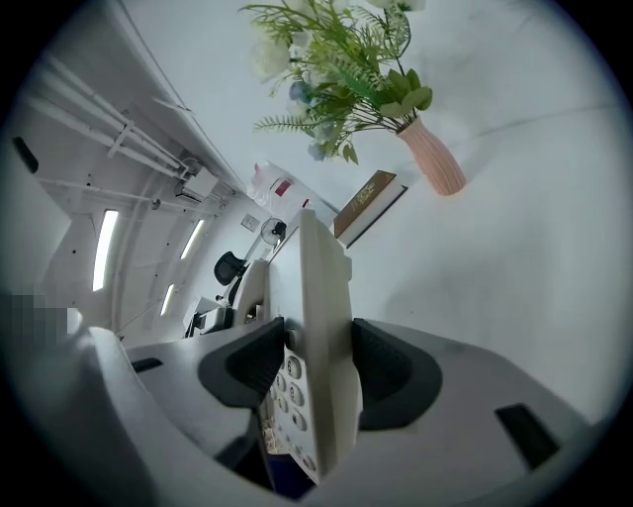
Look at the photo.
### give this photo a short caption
gripper holding a white keypad device in an office

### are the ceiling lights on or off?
on

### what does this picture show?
a robot gripper's black-tipped jaws hold a pale device with round buttons, with a pink vase of flowers and a brown book nearby and an office-like room in the background.

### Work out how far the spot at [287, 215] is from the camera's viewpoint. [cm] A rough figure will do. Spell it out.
one hundred fourteen centimetres

